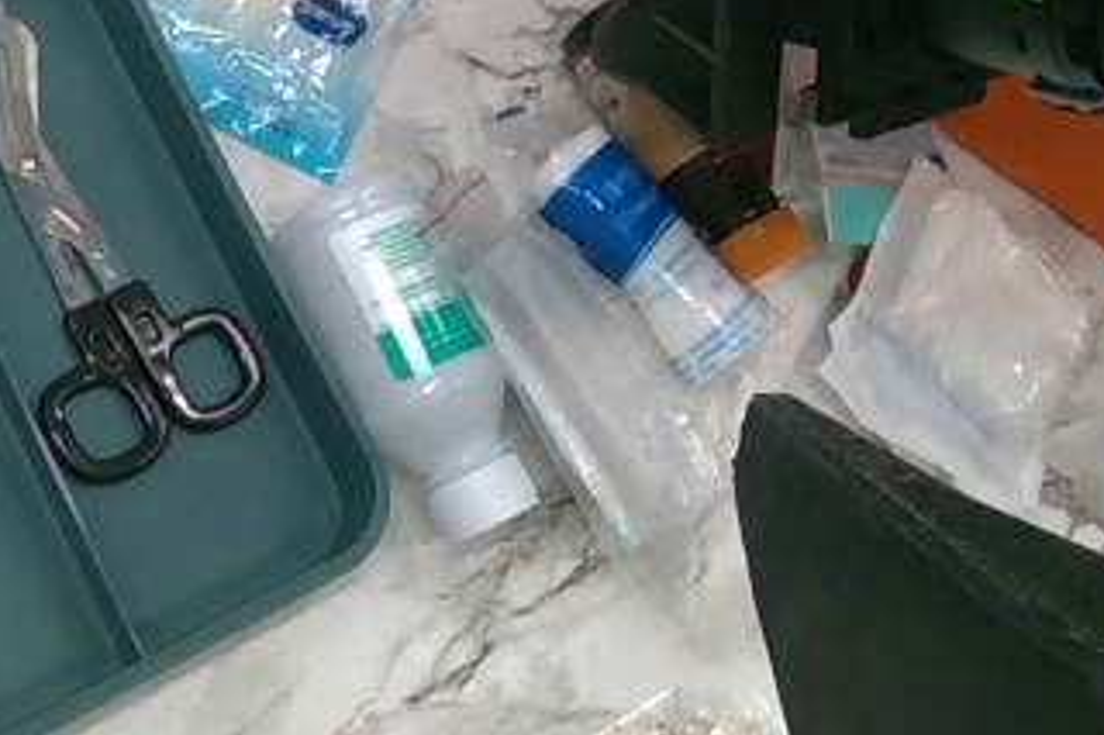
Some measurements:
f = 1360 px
> The white bottle at pixel <391, 312>, length end to end? Report lengths in millimetres.
99 millimetres
